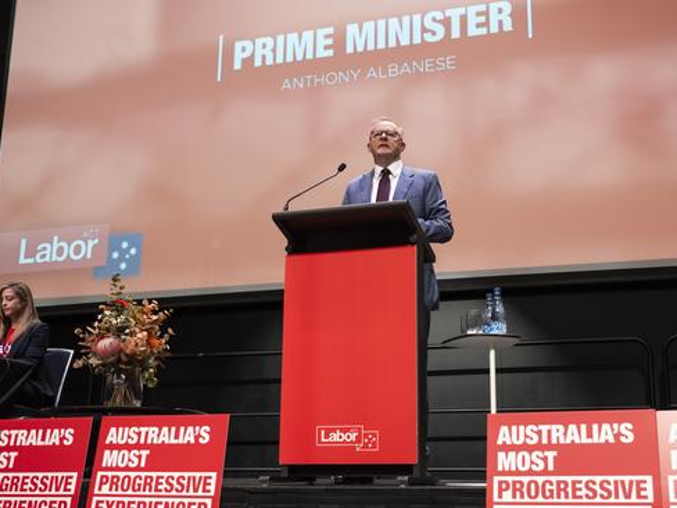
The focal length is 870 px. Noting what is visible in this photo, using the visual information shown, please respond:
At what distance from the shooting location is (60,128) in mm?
5155

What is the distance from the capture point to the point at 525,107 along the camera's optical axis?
412 cm

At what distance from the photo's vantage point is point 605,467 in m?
1.42

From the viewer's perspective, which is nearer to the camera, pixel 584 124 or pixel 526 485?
pixel 526 485

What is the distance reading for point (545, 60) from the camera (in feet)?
13.6

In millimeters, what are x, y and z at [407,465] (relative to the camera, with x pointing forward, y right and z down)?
(1880, 149, 458)

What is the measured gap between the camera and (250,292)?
4506 mm

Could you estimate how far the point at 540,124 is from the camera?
4.08 m

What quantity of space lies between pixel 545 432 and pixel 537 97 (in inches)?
114

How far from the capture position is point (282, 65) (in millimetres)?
4667

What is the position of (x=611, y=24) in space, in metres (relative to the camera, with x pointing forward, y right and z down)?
(4.06, 1.29, -1.08)

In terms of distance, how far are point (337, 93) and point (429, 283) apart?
1982 millimetres

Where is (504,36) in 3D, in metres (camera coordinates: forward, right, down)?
(4.24, 0.81, -1.06)

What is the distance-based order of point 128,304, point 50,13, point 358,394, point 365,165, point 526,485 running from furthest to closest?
point 50,13 > point 365,165 > point 128,304 > point 358,394 > point 526,485

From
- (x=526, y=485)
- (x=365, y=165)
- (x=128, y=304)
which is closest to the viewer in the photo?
(x=526, y=485)

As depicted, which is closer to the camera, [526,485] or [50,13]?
[526,485]

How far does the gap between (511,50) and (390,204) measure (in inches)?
96.5

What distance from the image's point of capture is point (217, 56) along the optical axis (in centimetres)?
484

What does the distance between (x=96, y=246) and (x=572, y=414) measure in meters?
3.79

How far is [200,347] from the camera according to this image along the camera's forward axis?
15.8 ft

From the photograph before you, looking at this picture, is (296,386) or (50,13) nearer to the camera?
(296,386)

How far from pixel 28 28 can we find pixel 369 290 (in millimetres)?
4212

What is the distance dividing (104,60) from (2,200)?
1.01 meters
